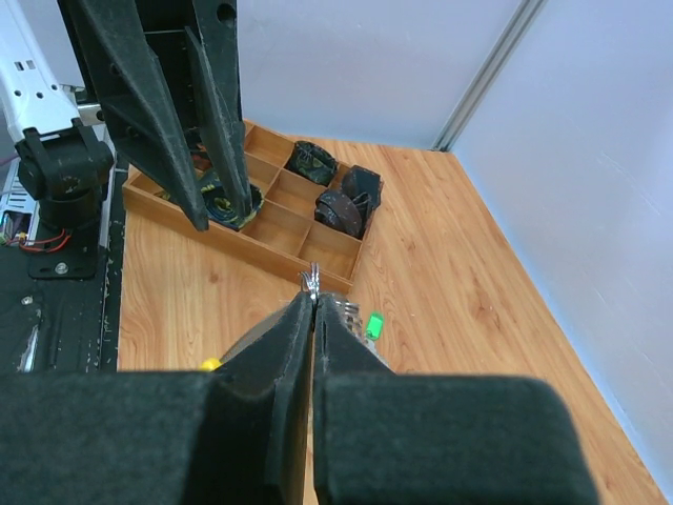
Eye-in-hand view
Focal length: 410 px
which farther point (192, 435) or point (363, 345) = point (363, 345)
sensor-to-point (658, 152) distance = 59.6 centimetres
point (389, 155) depth value = 90.0 centimetres
point (370, 166) depth = 84.9 centimetres
point (204, 275) depth = 56.4 centimetres
line length point (370, 166) to point (498, 53) = 36.0 centimetres
point (658, 152) to point (204, 275) straight line = 68.2 centimetres
